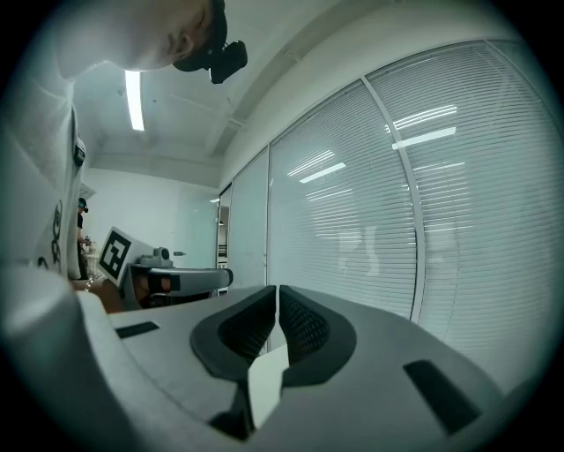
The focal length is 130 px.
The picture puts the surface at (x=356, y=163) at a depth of 66 cm.
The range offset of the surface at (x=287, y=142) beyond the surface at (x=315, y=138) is 24 cm.
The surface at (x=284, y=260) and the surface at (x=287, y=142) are 106 cm apart.
